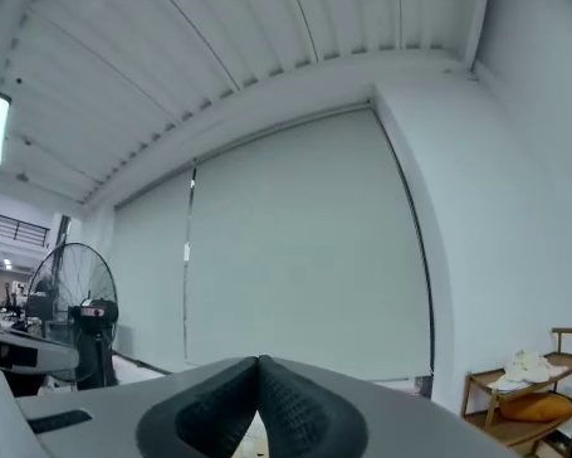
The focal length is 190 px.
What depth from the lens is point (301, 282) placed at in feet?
4.346

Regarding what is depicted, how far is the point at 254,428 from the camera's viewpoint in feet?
2.613

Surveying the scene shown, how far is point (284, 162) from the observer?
1743mm

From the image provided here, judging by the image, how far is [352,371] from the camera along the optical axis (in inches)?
39.77

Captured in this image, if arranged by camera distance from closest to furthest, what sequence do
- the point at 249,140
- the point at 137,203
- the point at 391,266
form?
the point at 391,266 < the point at 249,140 < the point at 137,203

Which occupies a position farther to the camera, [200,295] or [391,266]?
[200,295]

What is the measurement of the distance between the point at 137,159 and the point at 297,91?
86.98 inches

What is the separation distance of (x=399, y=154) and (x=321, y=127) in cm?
73.8

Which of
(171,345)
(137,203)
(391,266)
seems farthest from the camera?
(137,203)

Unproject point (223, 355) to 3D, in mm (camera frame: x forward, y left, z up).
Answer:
(1270, 488, -1014)

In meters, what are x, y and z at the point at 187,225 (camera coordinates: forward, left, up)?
(1.859, 1.025, 0.057)

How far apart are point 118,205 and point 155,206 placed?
1.307 metres

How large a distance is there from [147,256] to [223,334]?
4.701ft

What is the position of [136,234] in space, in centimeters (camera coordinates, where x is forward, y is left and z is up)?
(216.2, 204.1, -1.0)

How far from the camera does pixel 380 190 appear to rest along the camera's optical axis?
140.5 cm

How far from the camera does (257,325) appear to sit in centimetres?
129.6

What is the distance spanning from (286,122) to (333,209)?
3.564 feet

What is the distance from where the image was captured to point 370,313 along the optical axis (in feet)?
3.700

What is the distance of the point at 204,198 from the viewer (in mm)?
1916

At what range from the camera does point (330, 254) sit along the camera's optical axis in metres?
1.341

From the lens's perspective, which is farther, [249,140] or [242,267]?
[249,140]

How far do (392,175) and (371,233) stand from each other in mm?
505
